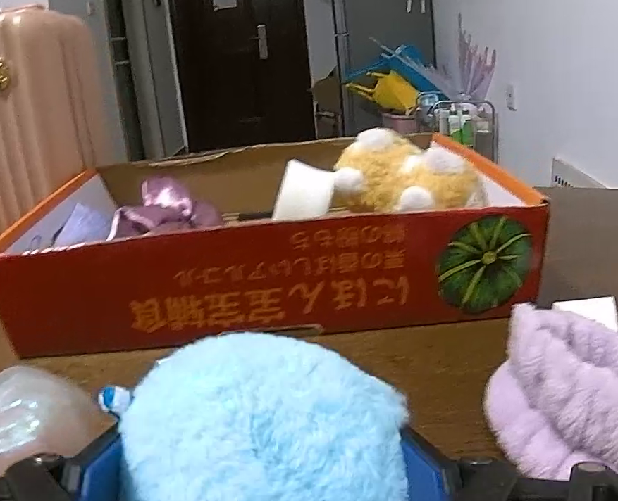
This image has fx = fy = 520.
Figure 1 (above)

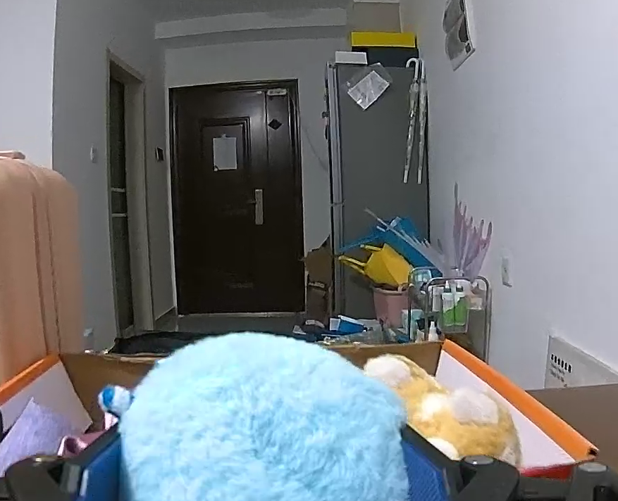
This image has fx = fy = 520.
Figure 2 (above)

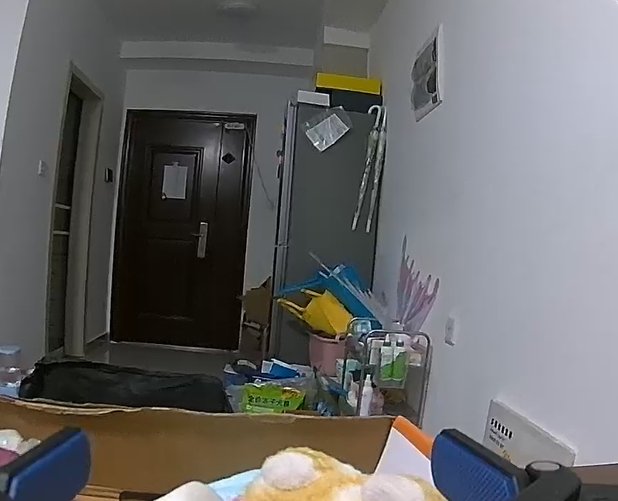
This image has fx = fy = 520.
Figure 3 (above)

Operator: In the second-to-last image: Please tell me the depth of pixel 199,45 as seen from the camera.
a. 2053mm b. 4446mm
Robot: b
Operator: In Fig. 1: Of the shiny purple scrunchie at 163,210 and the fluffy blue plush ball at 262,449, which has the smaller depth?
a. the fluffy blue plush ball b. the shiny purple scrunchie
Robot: a
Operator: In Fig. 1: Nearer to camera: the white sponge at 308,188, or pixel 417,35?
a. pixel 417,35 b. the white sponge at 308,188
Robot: b
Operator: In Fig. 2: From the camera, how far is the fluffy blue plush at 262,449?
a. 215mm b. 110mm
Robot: b
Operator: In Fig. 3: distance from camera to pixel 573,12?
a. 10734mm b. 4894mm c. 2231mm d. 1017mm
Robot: d
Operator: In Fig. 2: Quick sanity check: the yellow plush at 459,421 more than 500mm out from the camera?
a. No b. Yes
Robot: a
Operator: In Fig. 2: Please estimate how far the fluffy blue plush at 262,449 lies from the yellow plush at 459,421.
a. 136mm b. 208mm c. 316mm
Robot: a
